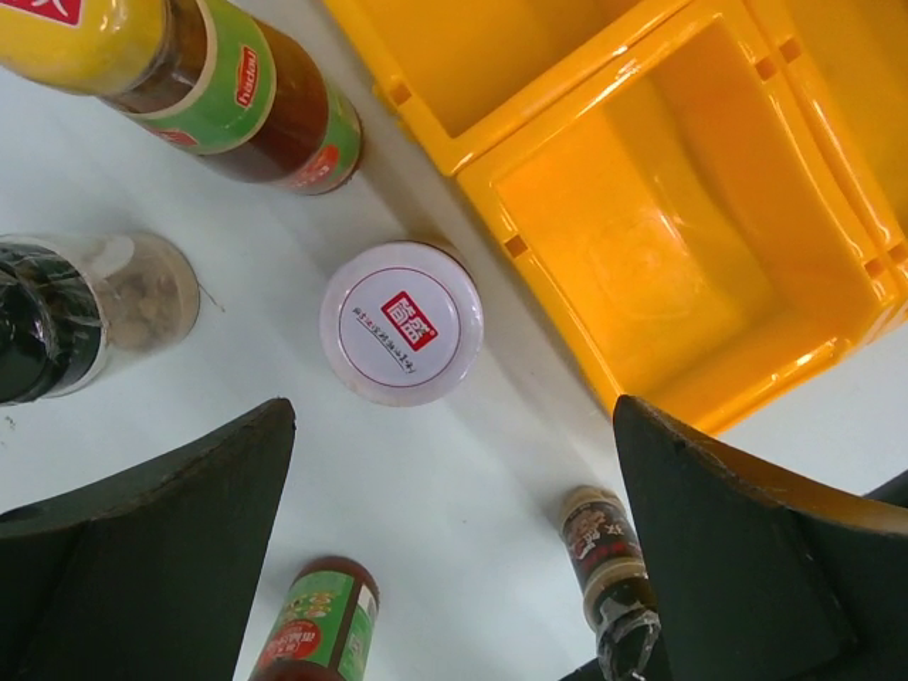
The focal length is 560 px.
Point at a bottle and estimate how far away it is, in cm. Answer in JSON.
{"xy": [319, 639], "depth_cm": 26.4}
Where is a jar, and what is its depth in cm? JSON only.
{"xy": [90, 304], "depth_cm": 20.7}
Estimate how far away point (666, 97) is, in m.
0.263
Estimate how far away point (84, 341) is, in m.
0.204
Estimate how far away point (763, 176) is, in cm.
23.0
